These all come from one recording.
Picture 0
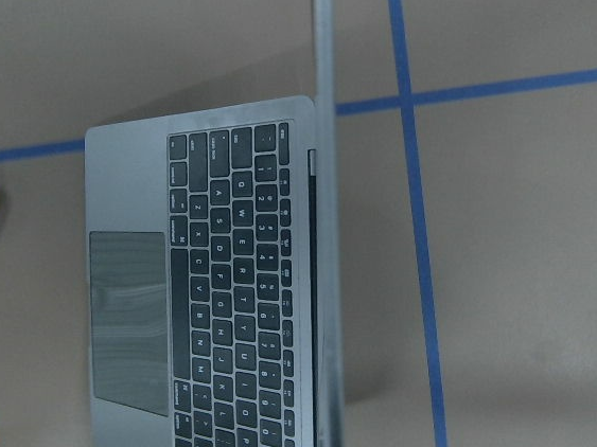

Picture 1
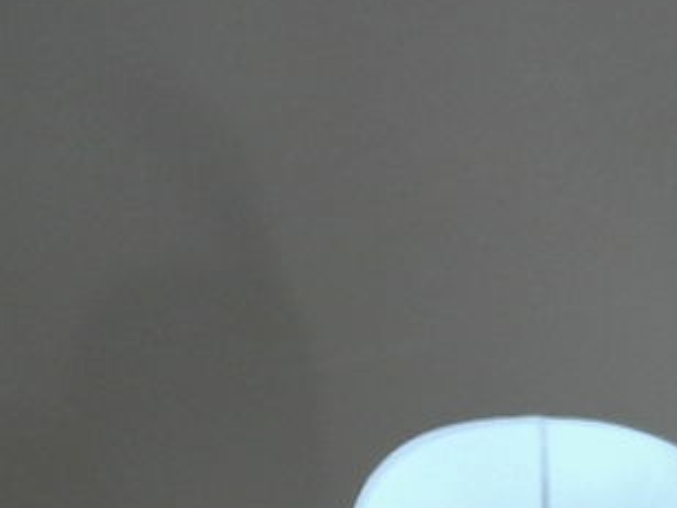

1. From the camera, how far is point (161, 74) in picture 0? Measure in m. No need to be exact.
0.40
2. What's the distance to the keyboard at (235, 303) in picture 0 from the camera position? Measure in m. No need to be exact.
0.30
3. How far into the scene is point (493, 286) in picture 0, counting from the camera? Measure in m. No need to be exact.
0.40
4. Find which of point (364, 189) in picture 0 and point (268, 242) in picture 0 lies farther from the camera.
point (364, 189) in picture 0
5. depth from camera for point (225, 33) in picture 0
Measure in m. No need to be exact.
0.39
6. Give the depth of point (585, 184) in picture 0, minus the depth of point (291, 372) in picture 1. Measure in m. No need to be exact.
0.13
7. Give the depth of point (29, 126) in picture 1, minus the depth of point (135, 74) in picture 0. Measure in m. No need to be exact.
-0.14
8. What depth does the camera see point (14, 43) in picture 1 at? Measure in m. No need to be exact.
0.26
